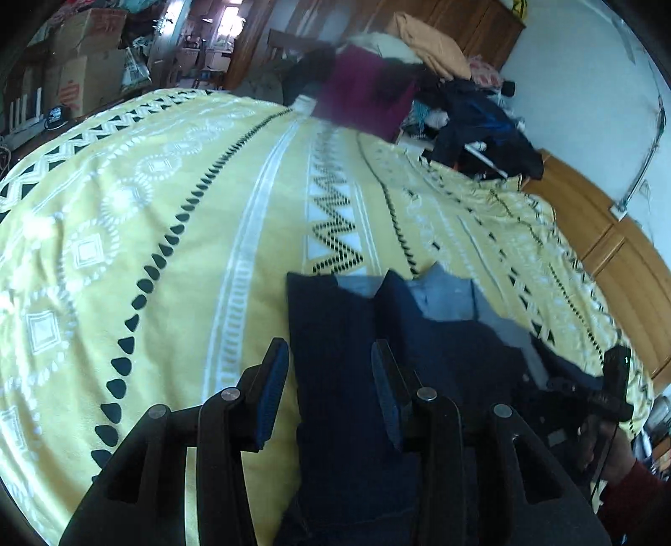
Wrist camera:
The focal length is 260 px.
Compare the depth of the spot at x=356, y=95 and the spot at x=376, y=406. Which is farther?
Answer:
the spot at x=356, y=95
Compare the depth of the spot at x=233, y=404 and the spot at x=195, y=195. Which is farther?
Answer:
the spot at x=195, y=195
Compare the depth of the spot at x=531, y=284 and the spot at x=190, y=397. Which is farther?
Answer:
the spot at x=531, y=284
